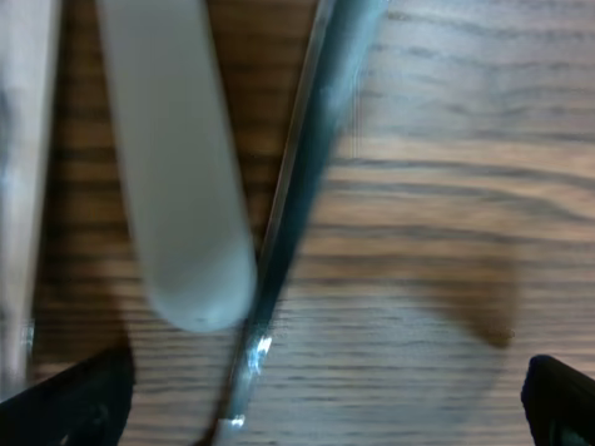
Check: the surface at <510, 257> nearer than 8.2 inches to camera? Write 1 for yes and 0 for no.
1

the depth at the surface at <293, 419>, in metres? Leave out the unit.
0.106

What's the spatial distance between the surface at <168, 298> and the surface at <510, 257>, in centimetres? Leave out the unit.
7.7

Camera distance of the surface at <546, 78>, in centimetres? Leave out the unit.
7.4

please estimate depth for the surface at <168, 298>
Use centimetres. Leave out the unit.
9.0

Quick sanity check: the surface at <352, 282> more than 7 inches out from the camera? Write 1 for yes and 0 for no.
0

